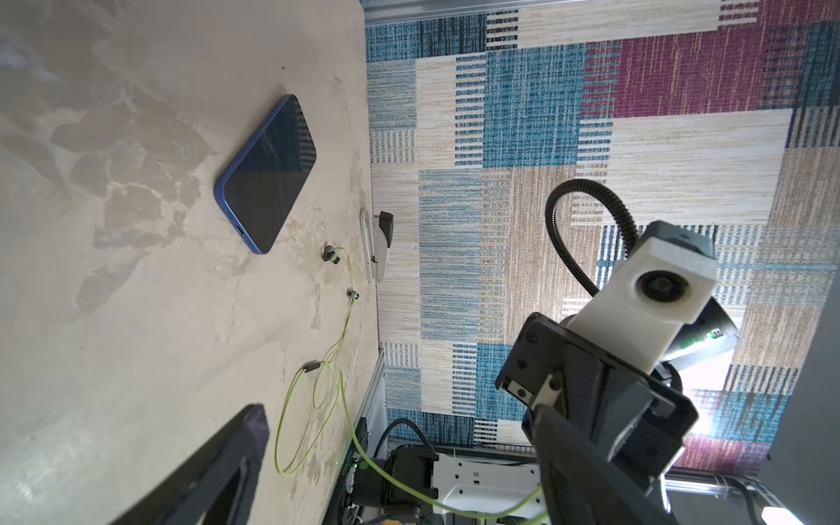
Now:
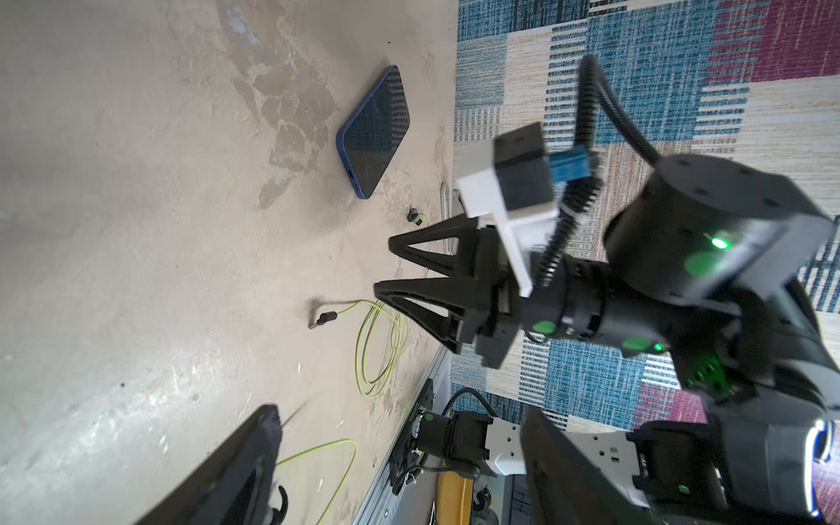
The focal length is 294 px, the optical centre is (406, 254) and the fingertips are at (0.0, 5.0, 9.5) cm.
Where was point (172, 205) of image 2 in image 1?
out of view
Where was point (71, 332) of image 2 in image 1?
out of view
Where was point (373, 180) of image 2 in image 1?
[273, 227]
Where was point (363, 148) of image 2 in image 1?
[255, 192]
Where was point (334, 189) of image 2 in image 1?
[216, 252]
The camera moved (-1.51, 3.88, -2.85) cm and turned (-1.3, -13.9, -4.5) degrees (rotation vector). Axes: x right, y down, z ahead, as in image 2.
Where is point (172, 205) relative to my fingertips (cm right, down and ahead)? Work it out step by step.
Same point in image 1: out of view, so can't triangulate
Estimated depth ≈ 14.0 cm
Right of the camera = (x - centre x) * depth / focal length = (172 - 406) * 14.0 / 294 = -11.1 cm
Down from the camera = (y - centre y) * depth / focal length = (205 - 254) * 14.0 / 294 = -2.3 cm
Offset = (right, down, depth) - fingertips = (-11.1, -2.3, 14.0) - (0.0, 5.0, 9.5) = (-11.1, -7.3, 4.5) cm
Would the fingertips close on that exact spot? no
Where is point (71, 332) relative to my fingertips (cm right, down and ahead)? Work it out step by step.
Same point in image 1: out of view, so can't triangulate
Estimated depth ≈ 11.2 cm
Right of the camera ≈ -12.8 cm
Down from the camera ≈ 2.8 cm
Offset = (right, down, depth) - fingertips = (-12.8, 2.8, 11.2) - (0.0, 5.0, 9.5) = (-12.8, -2.2, 1.7) cm
Would the fingertips close on that exact spot? no
